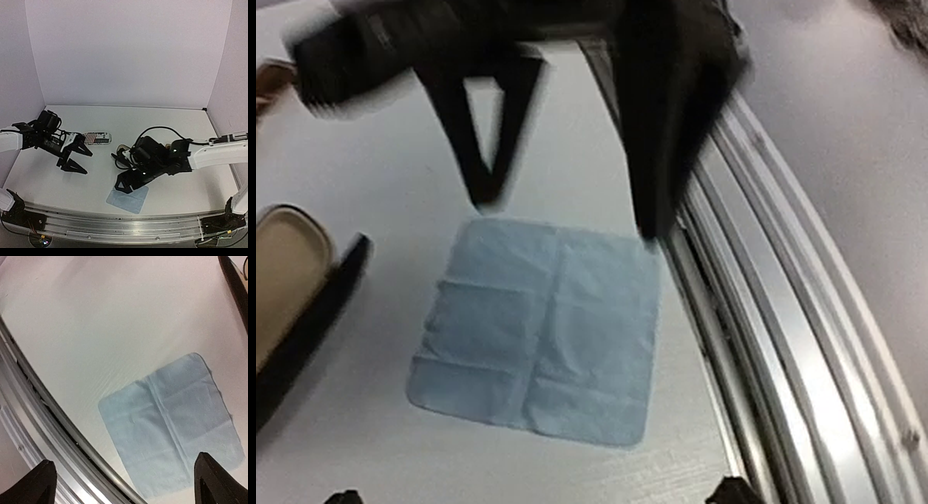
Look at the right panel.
[request] From this photo, how wide is the blue cloth @ x=540, y=331 (centimetres)? Tell me briefly.
[reply] Maybe 13.6 cm.
